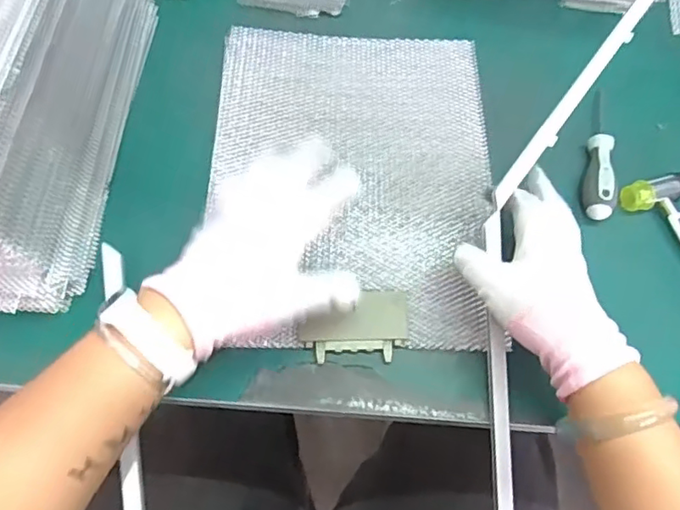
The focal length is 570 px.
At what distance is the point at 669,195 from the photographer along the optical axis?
503 mm

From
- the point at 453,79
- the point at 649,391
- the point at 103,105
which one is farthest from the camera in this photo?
the point at 453,79

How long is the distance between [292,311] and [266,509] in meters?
0.272

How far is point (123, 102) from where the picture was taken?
535mm

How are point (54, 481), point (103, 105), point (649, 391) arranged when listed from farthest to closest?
point (103, 105) > point (649, 391) > point (54, 481)

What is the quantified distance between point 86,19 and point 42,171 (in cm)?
14.2

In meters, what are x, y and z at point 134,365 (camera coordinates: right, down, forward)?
(-0.119, 0.064, 0.331)

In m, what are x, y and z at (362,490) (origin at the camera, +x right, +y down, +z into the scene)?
(0.024, 0.250, 0.608)

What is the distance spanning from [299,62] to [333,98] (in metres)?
0.056

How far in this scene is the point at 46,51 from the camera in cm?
40.0

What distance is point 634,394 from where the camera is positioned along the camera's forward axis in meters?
0.351

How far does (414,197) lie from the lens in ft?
1.668

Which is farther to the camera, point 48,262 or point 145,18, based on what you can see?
point 145,18

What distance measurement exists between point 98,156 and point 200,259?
0.575 ft

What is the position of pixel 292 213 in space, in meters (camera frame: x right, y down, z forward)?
(-0.034, -0.030, 0.417)

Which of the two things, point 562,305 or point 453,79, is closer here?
point 562,305

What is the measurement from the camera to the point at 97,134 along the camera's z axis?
48.9 cm

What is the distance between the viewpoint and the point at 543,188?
0.452 meters

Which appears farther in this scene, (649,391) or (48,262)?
(48,262)

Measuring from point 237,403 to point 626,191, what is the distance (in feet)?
1.242

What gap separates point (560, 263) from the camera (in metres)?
0.415

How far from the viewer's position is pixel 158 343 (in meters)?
0.339

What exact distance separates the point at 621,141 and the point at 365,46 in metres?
0.266
